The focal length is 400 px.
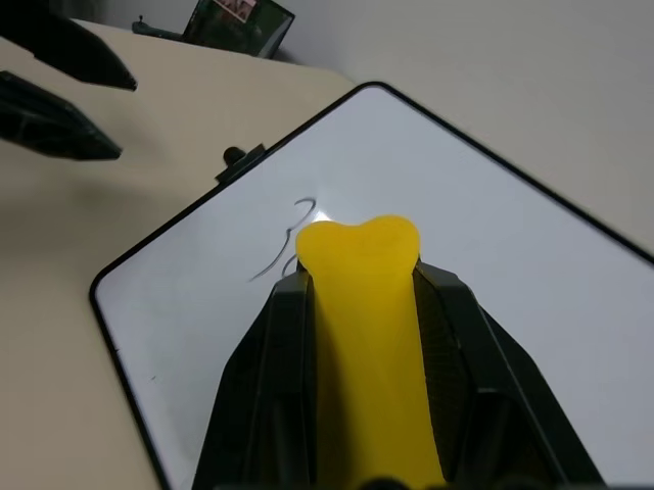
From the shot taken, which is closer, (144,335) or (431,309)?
(431,309)

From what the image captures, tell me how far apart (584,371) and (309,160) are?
0.155 m

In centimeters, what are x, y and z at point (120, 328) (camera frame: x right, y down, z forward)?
(-10.1, 4.1, 20.0)

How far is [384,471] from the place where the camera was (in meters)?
0.077

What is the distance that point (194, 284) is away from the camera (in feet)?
0.657

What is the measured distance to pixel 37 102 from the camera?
173 mm

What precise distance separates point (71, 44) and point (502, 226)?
247 millimetres

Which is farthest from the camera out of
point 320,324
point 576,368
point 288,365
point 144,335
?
point 144,335

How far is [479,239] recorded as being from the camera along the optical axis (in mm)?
174

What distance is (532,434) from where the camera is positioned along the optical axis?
0.057 meters

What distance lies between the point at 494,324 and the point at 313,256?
0.149 ft

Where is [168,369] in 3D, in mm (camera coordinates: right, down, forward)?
(-70, 56, 183)

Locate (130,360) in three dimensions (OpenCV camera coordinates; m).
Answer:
(-0.091, 0.055, 0.190)

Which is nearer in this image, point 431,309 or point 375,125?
point 431,309

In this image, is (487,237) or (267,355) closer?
(267,355)

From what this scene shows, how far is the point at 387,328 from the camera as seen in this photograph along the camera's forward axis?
9.0 cm

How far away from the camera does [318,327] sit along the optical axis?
92mm

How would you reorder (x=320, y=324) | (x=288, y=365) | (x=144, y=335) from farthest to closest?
(x=144, y=335) → (x=320, y=324) → (x=288, y=365)

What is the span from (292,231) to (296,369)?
0.138 m

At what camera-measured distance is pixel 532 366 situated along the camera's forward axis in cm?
6.6

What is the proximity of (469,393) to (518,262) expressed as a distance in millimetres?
120

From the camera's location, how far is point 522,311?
0.156 meters
